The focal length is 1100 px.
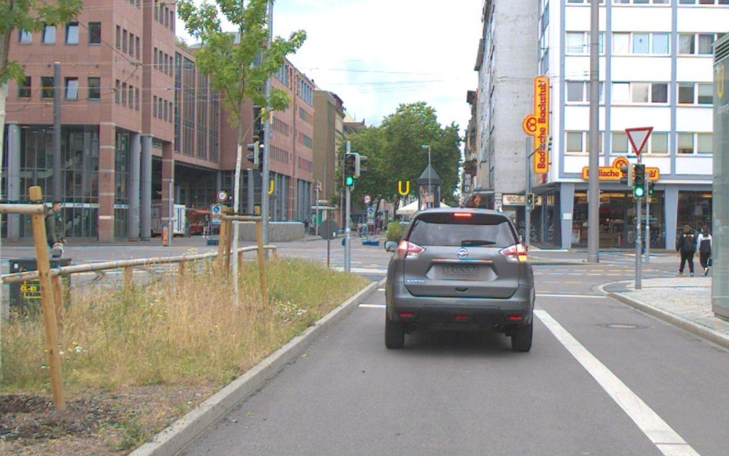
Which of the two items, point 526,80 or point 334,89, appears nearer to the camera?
point 334,89

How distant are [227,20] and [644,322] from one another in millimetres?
8309

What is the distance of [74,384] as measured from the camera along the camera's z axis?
8.75 m

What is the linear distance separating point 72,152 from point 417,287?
200 feet

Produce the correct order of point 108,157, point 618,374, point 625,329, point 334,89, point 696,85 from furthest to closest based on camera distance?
point 108,157 → point 696,85 → point 334,89 → point 625,329 → point 618,374

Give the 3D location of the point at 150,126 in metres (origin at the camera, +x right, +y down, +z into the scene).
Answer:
(-14.44, -6.57, 76.19)

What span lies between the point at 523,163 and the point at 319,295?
60440 mm

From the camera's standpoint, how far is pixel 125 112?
70401 mm

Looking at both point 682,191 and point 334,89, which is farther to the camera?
point 682,191

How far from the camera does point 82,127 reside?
68.2m

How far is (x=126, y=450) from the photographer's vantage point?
7001mm

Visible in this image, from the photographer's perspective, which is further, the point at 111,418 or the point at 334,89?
the point at 334,89

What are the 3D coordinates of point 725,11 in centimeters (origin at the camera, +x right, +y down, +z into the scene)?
(2130, -1217, 6330)

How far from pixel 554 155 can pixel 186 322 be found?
2154 inches

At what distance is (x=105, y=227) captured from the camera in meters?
67.8

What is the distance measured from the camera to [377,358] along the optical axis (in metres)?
12.7

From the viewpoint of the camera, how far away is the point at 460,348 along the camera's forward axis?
13904 mm

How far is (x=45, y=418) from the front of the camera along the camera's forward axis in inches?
302

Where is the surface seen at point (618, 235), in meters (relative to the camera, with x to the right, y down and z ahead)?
(16.80, 0.48, 71.86)

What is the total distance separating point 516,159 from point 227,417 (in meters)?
71.1

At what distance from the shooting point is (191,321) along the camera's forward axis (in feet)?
39.2

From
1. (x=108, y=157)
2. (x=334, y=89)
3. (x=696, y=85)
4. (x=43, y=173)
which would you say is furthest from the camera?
(x=43, y=173)

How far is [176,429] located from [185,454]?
0.40 m
